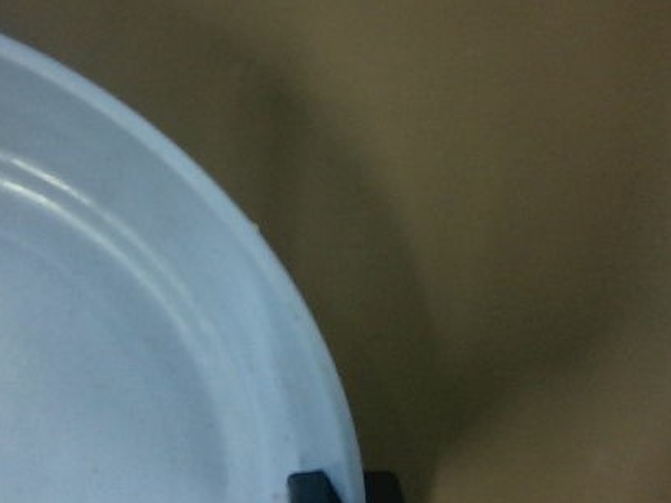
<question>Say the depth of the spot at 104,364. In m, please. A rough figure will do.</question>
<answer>0.15m</answer>
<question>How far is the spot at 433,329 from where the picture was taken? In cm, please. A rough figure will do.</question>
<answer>17cm</answer>
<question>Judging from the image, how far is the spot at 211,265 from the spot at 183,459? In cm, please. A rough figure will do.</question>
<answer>5cm</answer>
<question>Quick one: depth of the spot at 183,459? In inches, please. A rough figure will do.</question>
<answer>6in</answer>
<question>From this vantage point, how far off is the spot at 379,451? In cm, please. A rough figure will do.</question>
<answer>18cm</answer>
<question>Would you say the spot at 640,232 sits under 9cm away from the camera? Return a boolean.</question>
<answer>false</answer>
